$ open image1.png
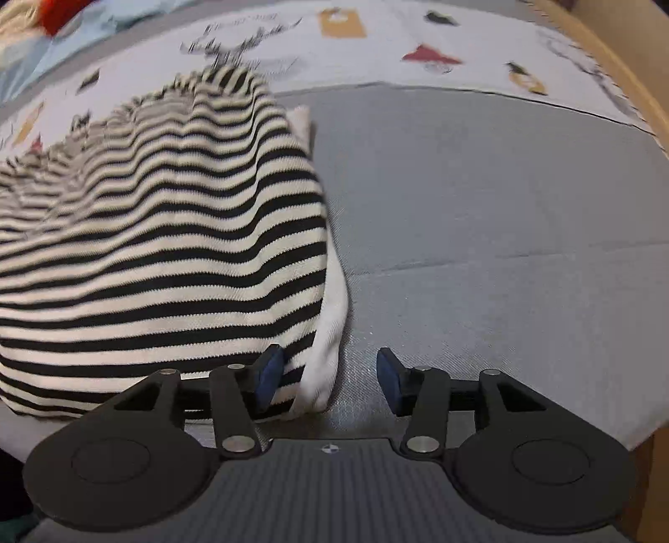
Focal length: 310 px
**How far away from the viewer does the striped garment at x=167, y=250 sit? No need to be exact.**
18 centimetres

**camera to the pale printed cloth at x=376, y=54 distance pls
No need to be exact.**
30 centimetres

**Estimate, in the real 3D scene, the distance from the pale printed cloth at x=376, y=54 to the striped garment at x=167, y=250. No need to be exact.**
31 centimetres

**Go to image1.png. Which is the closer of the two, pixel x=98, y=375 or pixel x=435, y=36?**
Pixel x=98, y=375

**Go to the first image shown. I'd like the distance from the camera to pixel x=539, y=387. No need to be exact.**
17 centimetres

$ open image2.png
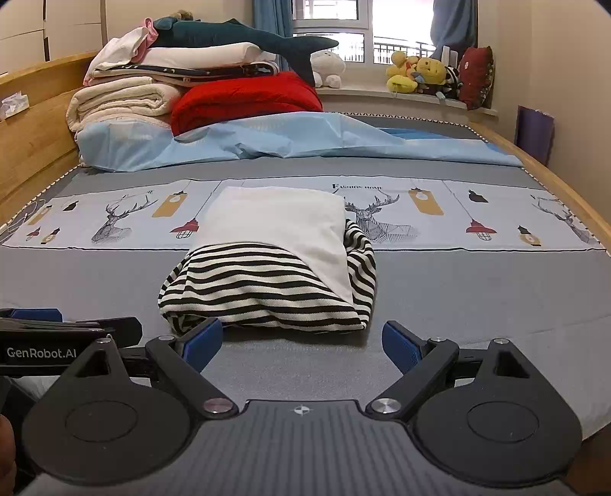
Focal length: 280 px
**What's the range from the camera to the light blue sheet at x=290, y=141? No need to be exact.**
87 centimetres

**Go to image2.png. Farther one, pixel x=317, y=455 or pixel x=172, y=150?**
Pixel x=172, y=150

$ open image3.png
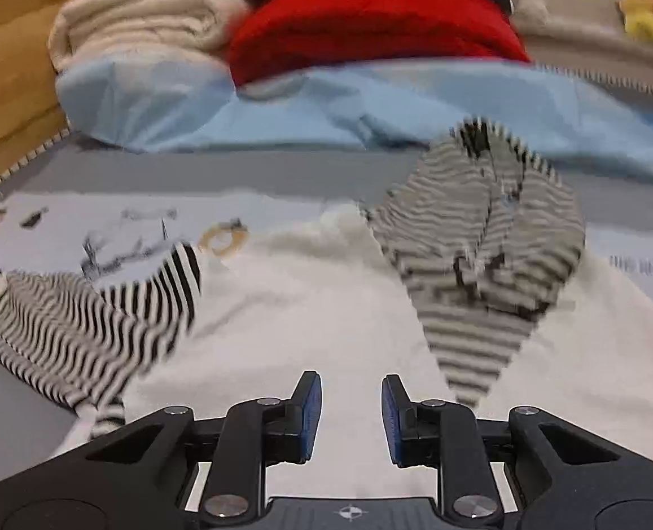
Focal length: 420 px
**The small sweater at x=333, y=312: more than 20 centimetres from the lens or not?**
Yes

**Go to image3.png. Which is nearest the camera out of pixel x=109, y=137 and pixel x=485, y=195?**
Pixel x=485, y=195

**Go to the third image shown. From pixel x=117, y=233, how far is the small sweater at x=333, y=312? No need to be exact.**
36 centimetres

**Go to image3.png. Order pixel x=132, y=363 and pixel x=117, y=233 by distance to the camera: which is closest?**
Pixel x=132, y=363

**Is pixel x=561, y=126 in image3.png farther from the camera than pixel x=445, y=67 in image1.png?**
Yes

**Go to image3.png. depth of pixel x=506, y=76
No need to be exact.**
57 centimetres

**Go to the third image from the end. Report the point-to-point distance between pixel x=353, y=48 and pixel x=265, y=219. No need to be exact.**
28 centimetres

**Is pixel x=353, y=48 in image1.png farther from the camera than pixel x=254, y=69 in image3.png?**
No

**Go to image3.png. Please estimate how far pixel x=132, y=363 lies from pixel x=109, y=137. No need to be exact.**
71 centimetres

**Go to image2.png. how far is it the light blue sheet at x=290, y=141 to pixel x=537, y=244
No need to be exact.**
76 centimetres

